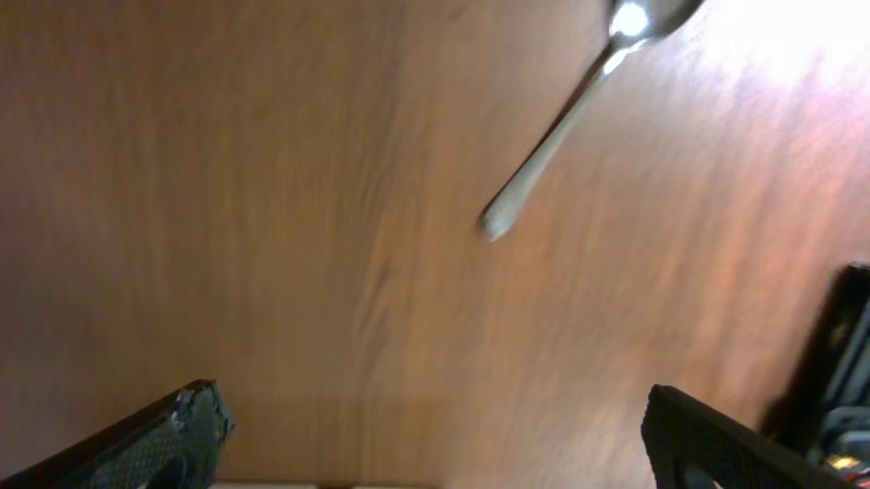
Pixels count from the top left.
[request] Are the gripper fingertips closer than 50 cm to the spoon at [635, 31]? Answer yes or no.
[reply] Yes
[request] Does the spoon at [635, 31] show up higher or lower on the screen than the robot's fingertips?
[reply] Higher
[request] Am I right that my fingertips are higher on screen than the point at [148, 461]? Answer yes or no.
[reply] Yes
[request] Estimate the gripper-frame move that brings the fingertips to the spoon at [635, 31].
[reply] Right by 11.3 cm; up by 7.7 cm; forward by 20.0 cm
